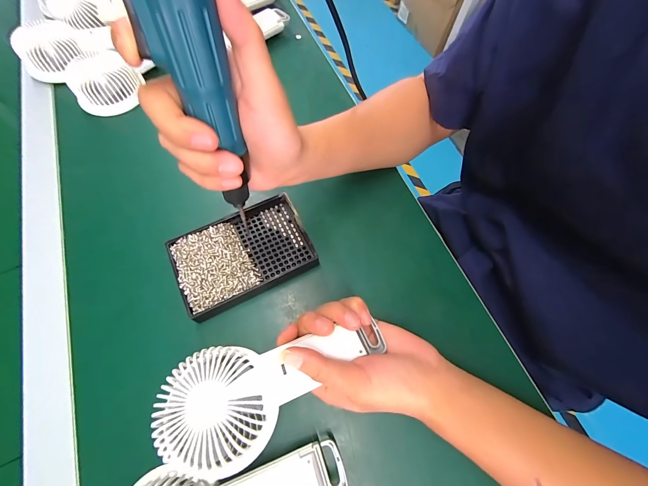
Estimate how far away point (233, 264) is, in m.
0.28
